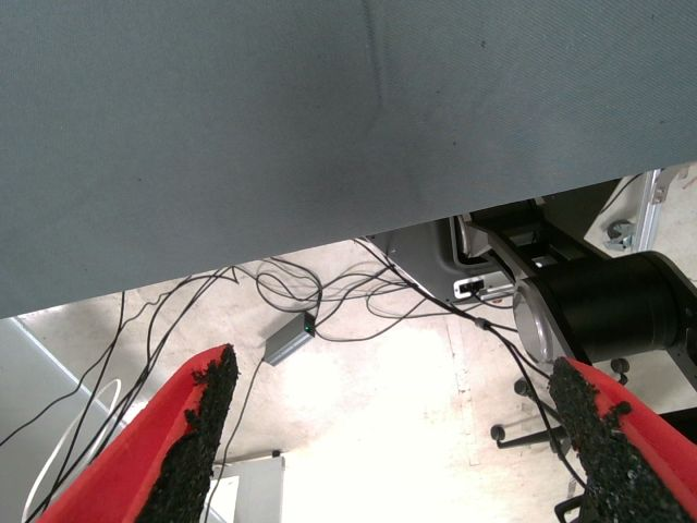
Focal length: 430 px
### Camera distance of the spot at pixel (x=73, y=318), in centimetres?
138.3 cm

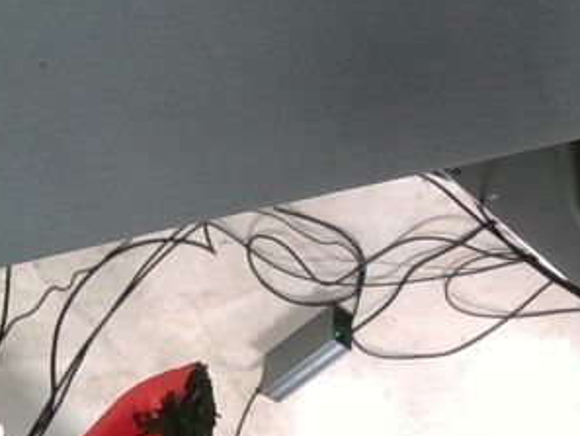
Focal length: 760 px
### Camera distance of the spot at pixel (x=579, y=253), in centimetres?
94.3 cm

